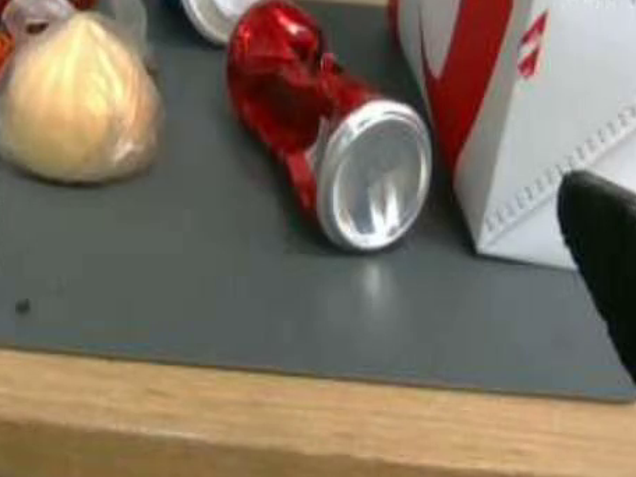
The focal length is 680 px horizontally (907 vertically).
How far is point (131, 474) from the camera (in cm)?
22.5
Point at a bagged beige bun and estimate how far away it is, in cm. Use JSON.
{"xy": [74, 102], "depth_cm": 32.5}
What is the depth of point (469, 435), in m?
0.228
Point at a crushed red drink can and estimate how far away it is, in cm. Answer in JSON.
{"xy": [353, 148], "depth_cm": 28.5}
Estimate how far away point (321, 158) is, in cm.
29.3
